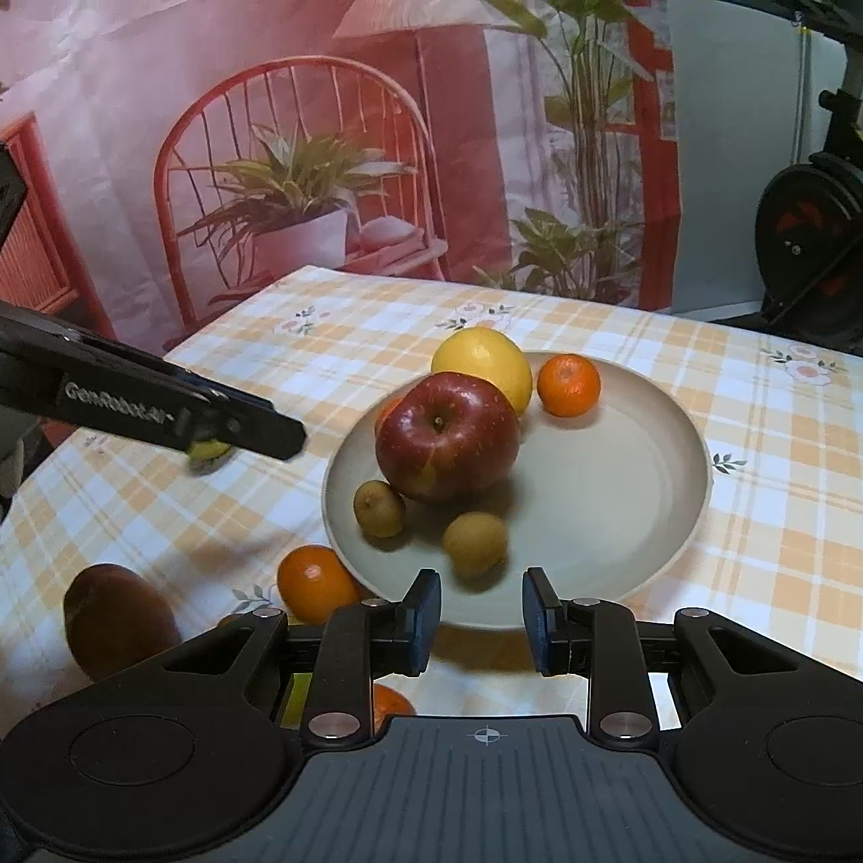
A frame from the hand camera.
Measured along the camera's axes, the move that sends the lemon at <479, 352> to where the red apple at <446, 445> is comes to 14 mm left, 54 mm down and 56 mm back.
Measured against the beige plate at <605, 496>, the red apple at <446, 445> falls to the left in the image.
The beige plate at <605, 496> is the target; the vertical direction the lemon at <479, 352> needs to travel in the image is down.
